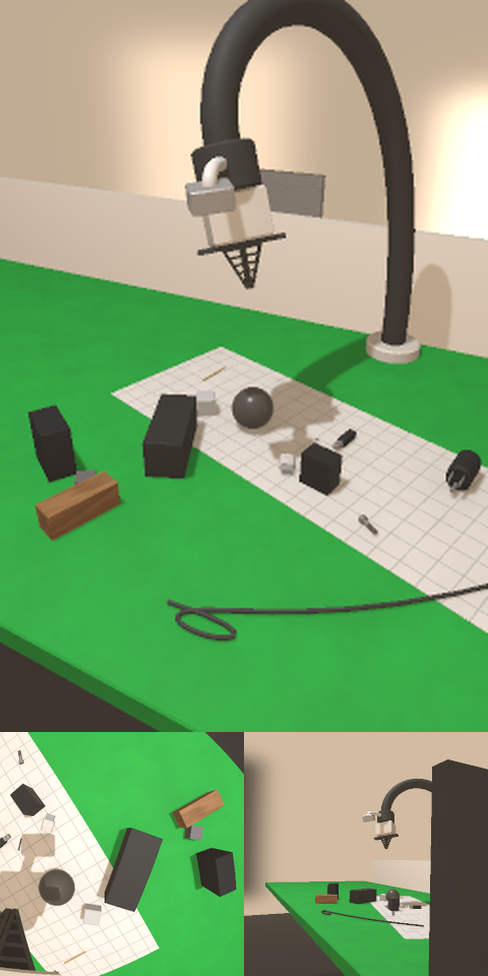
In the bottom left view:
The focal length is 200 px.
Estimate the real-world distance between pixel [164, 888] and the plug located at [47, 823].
0.222 m
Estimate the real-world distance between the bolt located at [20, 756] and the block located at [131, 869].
0.261 m
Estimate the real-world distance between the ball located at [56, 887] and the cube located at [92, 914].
0.077 m
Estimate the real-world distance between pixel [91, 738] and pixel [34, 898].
0.297 m
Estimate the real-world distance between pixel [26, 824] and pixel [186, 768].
0.292 m
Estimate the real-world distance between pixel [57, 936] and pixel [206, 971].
0.343 m
